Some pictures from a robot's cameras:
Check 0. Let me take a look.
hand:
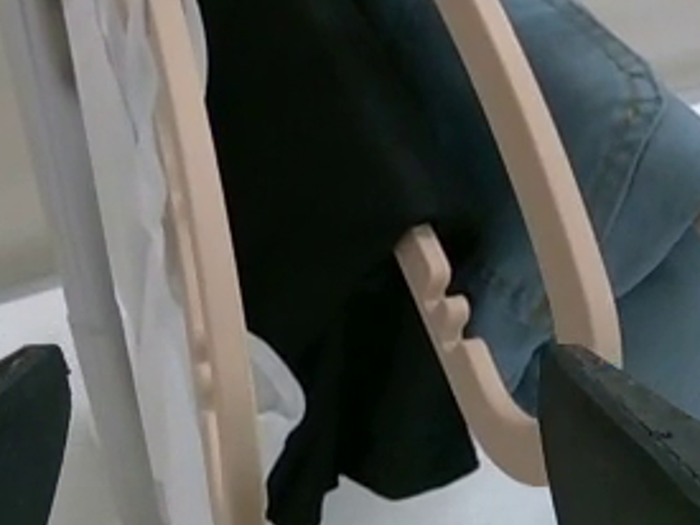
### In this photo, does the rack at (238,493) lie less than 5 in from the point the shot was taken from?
no

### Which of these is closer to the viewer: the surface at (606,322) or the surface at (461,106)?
The surface at (606,322) is closest.

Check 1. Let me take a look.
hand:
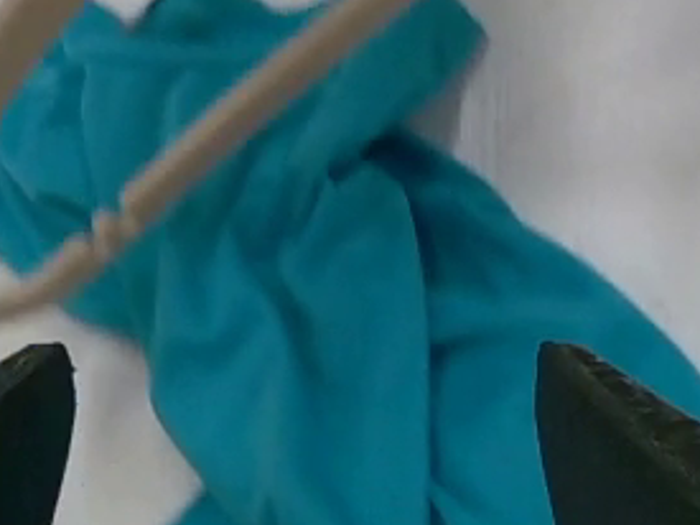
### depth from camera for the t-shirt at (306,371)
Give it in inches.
Around 12.9 in.

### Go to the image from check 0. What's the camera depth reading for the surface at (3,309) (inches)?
It's roughly 30.5 in from the lens.

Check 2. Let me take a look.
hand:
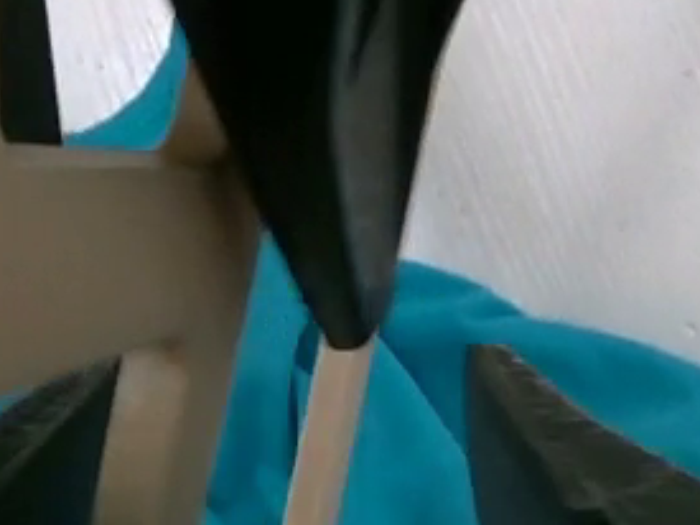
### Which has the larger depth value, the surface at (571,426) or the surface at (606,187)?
The more distant is the surface at (606,187).

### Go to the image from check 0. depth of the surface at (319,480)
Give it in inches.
The surface at (319,480) sits about 16.2 in away.

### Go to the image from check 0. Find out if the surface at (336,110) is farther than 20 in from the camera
no

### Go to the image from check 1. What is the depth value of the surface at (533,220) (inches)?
It's about 14.2 in away.

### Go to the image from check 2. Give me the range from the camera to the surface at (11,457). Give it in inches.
Maybe 3.9 in.

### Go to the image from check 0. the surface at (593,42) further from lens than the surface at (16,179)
no

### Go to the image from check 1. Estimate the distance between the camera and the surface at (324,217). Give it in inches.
About 13.7 in from the camera.

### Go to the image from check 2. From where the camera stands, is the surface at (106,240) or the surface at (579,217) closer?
The surface at (106,240) is closer to the camera.

